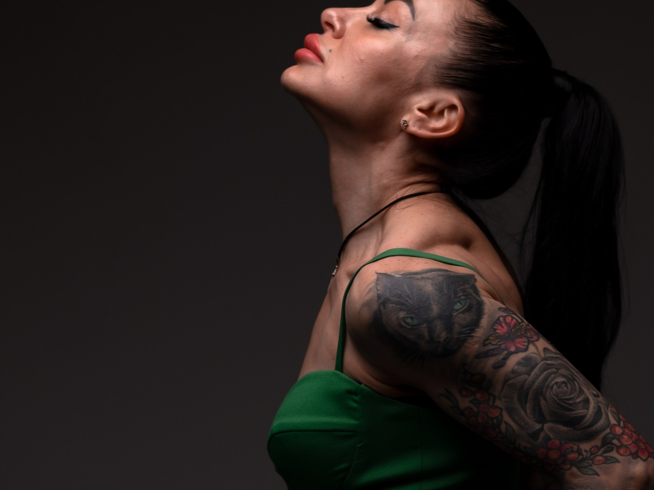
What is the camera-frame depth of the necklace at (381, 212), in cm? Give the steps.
Opposite edges: (331, 273), (439, 189)
Real size parallel to the image plane ≈ 13.5 cm
Size in pixels = √((439 − 331)² + (273 − 189)²) = 137 px
Focal length ≈ 3410 px
Depth = focal length × real size / size in pixels = 3410 × 13.5 / 137 = 336.0 cm
